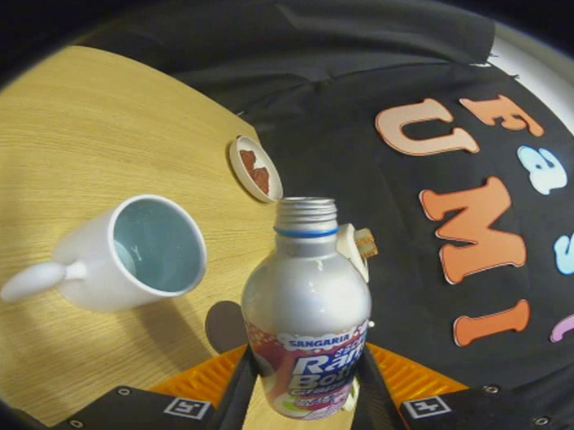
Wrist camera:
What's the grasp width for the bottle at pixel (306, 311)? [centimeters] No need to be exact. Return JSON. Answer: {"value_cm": 6}
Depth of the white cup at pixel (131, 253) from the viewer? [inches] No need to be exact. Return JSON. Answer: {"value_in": 8}
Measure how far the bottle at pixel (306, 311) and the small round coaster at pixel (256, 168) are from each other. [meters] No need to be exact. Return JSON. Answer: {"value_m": 0.60}
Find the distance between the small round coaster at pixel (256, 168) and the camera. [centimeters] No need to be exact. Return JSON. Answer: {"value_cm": 63}
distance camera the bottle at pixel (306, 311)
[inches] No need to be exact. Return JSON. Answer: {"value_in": 4}
